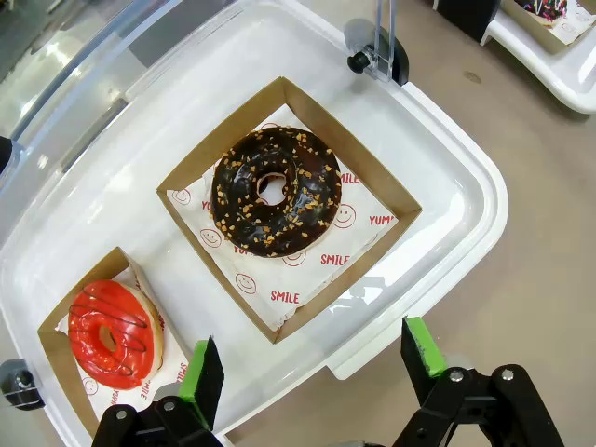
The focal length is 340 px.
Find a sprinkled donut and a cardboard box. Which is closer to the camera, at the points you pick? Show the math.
Sprinkled donut: at (262, 228), depth: about 21.3 cm
Cardboard box: at (280, 92), depth: about 24.4 cm
Comparison: 21.3 < 24.4
Closer to the camera: sprinkled donut
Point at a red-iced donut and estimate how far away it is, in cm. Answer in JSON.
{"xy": [115, 331], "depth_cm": 21.8}
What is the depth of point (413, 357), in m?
0.122
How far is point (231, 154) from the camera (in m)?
0.230
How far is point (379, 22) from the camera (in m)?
0.175
